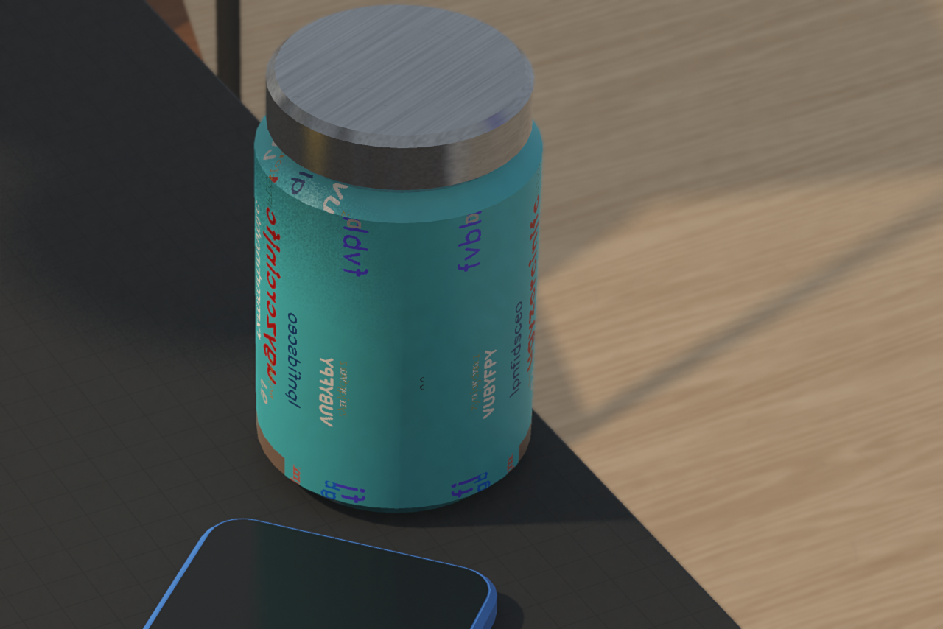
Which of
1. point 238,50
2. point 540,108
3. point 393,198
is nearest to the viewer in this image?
point 393,198

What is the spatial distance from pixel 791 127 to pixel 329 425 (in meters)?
1.396

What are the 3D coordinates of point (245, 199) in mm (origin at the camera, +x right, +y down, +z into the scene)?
(-59, -30, 1033)

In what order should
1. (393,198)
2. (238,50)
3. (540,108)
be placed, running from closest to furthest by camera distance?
(393,198), (238,50), (540,108)

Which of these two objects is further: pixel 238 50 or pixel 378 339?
pixel 238 50

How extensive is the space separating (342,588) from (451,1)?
1.519 m

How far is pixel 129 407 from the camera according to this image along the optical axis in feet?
3.138

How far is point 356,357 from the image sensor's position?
893mm

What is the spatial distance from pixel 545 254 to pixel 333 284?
4.208 feet

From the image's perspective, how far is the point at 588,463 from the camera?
2009 mm

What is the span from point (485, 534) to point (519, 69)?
111 millimetres

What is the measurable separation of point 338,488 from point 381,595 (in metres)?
0.039

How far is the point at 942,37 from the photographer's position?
2.366 metres

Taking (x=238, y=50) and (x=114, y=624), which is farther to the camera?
(x=238, y=50)

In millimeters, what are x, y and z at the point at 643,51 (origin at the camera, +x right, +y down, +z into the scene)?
(102, -157, 2345)

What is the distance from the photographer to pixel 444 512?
0.926 m

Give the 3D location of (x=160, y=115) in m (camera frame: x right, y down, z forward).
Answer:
(-0.084, -0.054, 1.066)

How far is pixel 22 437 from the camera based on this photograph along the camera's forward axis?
0.946 metres

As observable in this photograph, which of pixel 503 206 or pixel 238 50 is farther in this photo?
pixel 238 50

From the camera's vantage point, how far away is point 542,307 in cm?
212.2

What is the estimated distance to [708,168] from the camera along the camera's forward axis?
2.241m

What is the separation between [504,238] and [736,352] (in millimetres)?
1214

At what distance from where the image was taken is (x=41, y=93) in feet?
3.523
